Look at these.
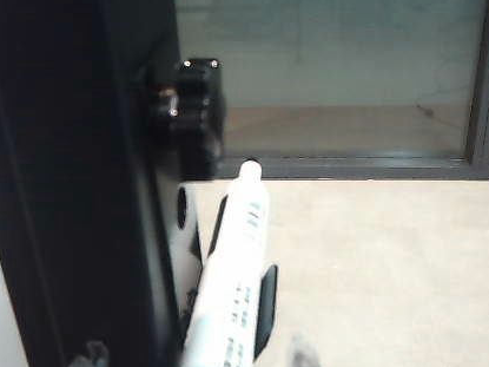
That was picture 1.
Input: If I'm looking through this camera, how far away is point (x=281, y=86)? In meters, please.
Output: 1.60
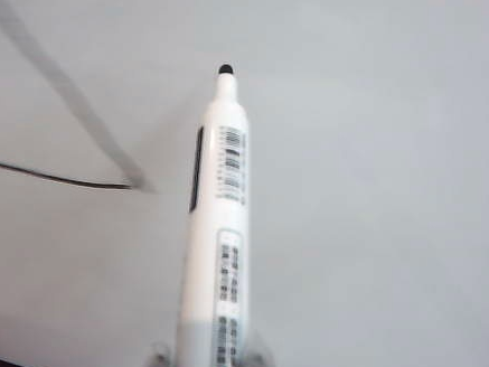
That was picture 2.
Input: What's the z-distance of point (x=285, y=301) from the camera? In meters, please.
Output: 0.29
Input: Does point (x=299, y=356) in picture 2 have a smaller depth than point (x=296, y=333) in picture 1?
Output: yes
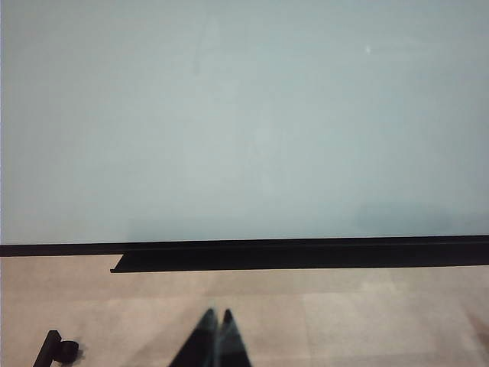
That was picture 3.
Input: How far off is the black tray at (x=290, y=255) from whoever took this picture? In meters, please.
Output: 0.42
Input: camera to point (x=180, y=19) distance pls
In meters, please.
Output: 0.32
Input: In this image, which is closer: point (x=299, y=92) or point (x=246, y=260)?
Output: point (x=299, y=92)
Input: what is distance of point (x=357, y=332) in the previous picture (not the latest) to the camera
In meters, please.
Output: 0.29
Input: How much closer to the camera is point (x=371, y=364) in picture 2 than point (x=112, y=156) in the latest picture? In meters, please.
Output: 0.10
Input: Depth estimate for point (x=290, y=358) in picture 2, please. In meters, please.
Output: 0.30
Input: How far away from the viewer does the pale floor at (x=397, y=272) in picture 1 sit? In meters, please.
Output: 1.48
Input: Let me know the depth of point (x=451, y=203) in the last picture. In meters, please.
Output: 0.42
